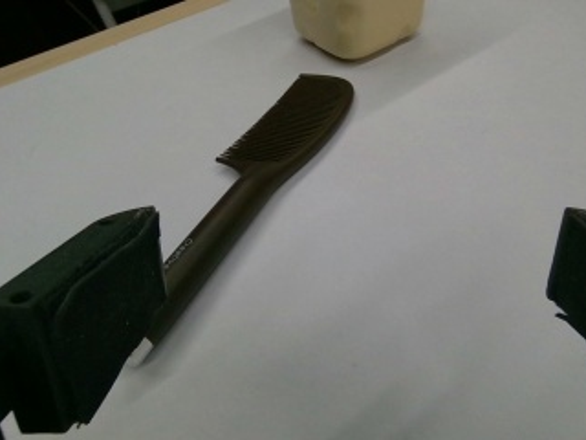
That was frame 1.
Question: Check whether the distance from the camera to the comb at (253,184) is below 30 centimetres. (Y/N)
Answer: Y

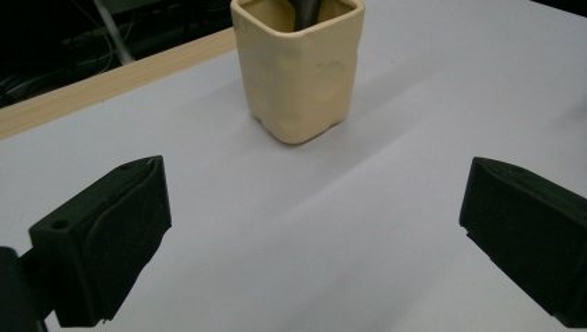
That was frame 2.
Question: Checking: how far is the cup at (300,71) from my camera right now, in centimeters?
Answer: I'd say 21.2 centimetres.

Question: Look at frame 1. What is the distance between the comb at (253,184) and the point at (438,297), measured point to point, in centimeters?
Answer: About 10.5 centimetres.

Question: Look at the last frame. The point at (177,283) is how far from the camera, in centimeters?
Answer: I'd say 19.8 centimetres.

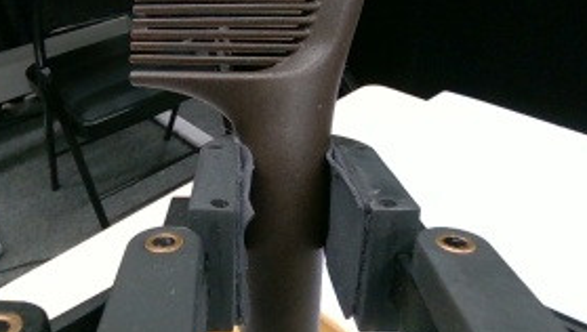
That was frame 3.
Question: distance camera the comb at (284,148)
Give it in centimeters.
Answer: Its depth is about 9.1 centimetres.

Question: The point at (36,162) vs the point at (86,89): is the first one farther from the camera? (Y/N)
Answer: Y

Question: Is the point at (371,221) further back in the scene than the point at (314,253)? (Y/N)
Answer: N

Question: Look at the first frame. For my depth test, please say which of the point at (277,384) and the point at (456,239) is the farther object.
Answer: The point at (456,239), it's more distant.

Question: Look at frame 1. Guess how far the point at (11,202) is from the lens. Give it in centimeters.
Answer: About 23.8 centimetres from the camera.

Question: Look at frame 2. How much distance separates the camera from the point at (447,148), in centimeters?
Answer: 27.1 centimetres from the camera.

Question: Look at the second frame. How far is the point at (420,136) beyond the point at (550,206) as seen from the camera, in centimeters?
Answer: Around 21.7 centimetres, I think.

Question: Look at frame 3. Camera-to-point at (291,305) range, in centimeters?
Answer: Roughly 9.9 centimetres from the viewpoint.

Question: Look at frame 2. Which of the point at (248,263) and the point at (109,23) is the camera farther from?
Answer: Probably the point at (109,23).

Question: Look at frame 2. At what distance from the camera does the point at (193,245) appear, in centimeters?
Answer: Looks like 21.5 centimetres.

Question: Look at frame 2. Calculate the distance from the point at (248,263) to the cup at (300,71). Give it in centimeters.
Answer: The distance is about 13.9 centimetres.

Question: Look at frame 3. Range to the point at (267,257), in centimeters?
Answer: It's about 9.6 centimetres away.

